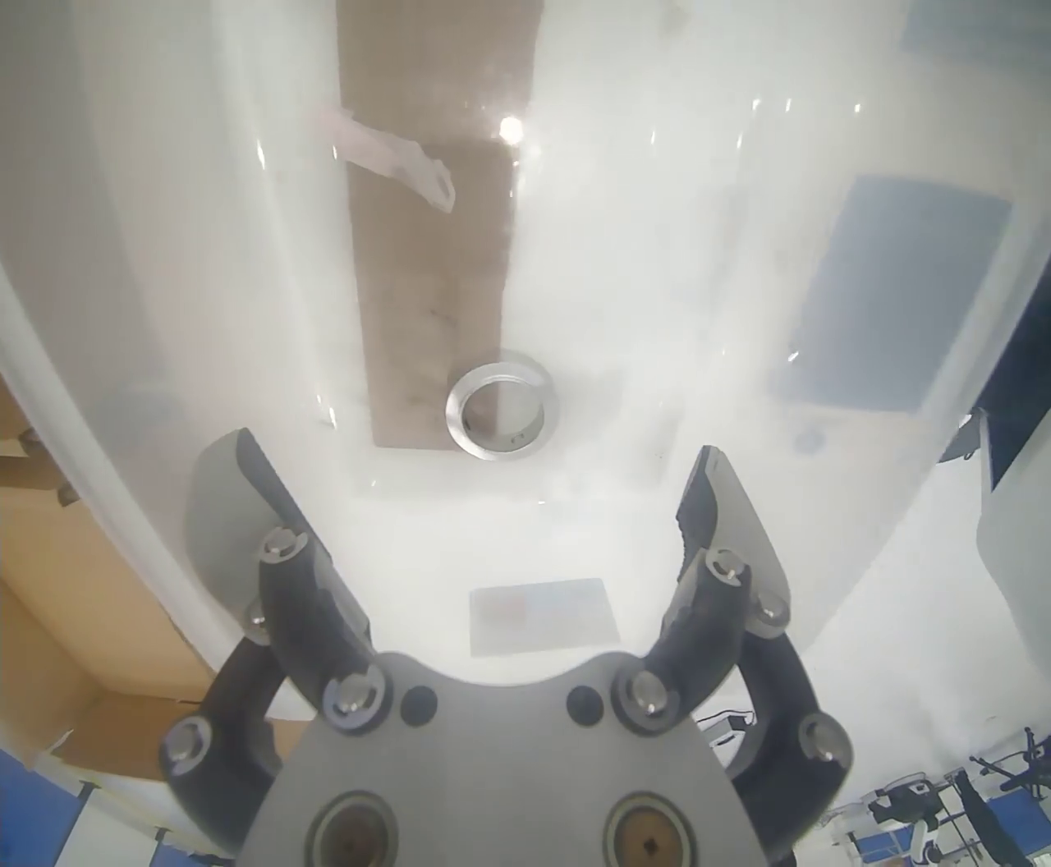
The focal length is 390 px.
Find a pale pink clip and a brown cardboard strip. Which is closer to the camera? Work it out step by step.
Pale pink clip: pixel (394, 161), depth ≈ 13.3 cm
Brown cardboard strip: pixel (429, 289), depth ≈ 15.7 cm
Comparison: 13.3 < 15.7
Answer: pale pink clip
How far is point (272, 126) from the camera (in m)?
0.126
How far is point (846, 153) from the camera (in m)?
0.131
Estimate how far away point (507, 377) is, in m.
0.166
